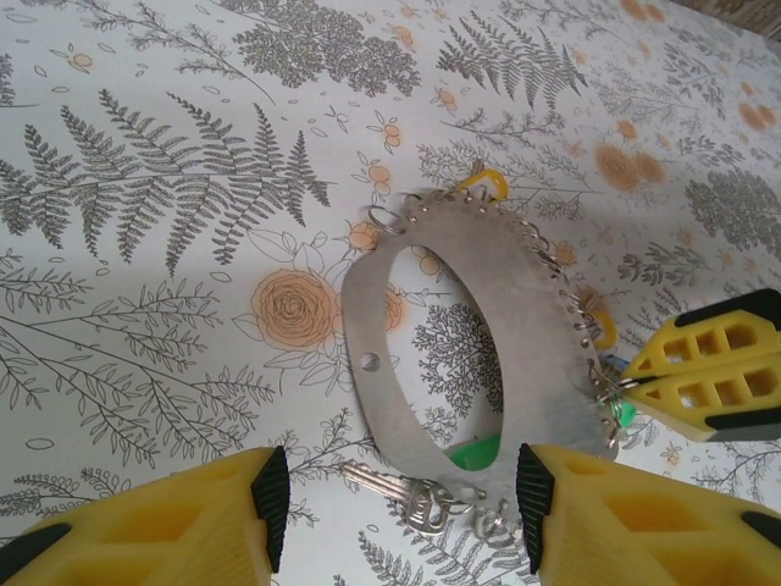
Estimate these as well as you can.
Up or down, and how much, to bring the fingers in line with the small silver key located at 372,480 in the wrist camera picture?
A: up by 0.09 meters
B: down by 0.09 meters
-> B: down by 0.09 meters
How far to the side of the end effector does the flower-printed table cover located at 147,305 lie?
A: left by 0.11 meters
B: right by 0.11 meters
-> A: left by 0.11 meters
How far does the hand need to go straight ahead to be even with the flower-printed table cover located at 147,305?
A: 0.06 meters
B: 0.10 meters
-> B: 0.10 meters
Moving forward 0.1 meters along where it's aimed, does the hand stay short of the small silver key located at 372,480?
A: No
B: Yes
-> A: No
